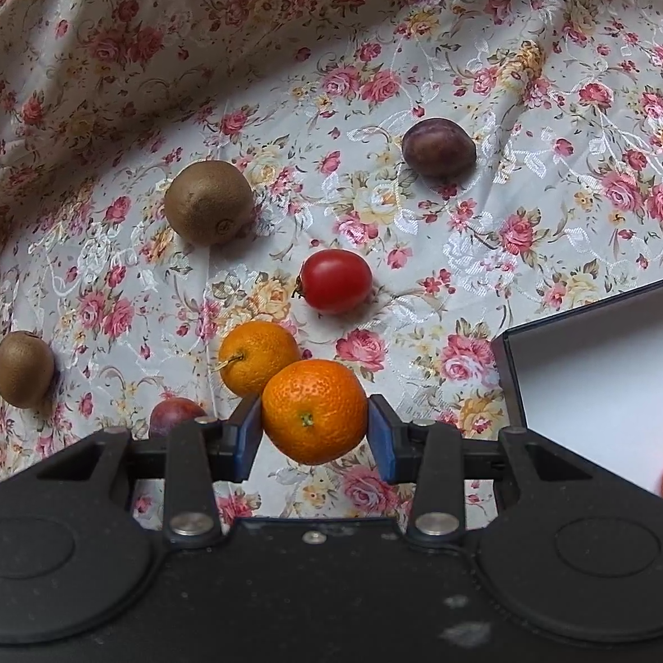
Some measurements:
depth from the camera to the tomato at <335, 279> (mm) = 209
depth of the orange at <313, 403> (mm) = 123
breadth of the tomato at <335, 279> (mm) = 37
